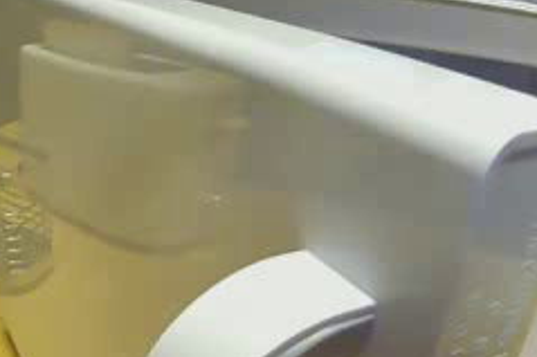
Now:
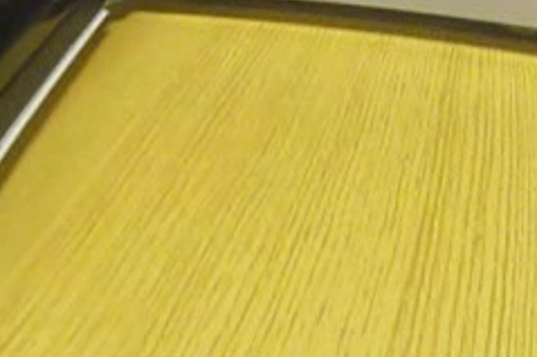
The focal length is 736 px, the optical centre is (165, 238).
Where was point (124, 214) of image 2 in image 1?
out of view
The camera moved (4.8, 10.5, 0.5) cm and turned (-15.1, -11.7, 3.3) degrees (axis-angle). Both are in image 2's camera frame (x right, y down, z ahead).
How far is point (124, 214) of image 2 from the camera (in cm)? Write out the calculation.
In image 1: out of view, so can't triangulate
Estimated depth ≈ 29.6 cm
